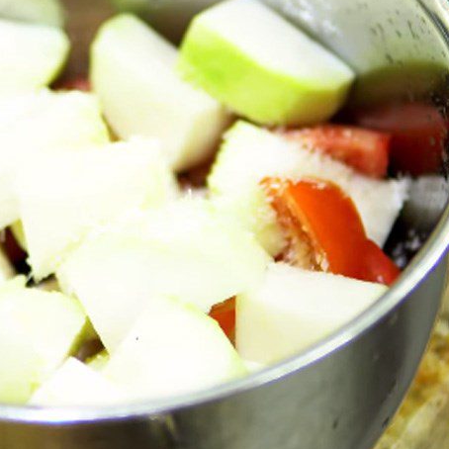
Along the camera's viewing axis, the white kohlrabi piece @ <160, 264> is 50.4 cm out.
